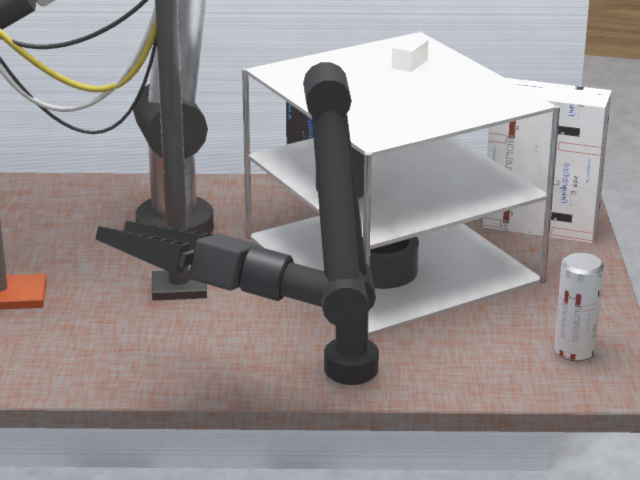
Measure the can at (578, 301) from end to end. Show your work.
Actual size ≈ 14.0 cm
Edge pixels: (574, 360), (583, 253)
Size in pixels = √((583 - 574)² + (360 - 253)²) = 107 px
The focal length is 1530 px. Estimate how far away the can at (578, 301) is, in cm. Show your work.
Distance = focal length · actual size / size in pixels = 1530 · 14.0 / 107 = 200.2 cm
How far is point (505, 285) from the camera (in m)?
2.127
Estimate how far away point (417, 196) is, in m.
2.078
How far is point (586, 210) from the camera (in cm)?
222.6
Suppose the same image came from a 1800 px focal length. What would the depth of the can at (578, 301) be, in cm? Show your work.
Distance = focal length · actual size / size in pixels = 1800 · 14.0 / 107 = 235.5 cm
